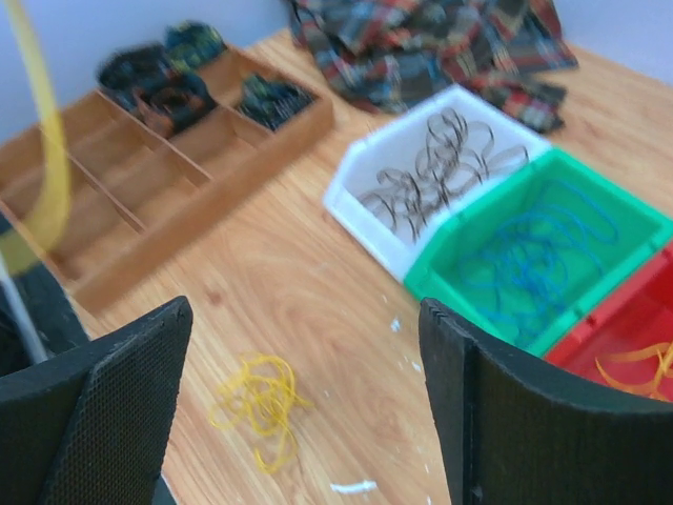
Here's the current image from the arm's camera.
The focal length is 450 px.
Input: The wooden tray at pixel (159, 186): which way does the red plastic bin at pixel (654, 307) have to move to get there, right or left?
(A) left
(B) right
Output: (A)
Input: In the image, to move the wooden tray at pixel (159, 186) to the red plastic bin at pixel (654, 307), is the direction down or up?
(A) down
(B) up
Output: (A)
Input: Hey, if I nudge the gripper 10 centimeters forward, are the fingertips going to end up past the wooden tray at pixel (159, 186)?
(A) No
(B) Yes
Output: (A)
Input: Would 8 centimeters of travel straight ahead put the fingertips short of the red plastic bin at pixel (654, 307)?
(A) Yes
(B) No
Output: (A)
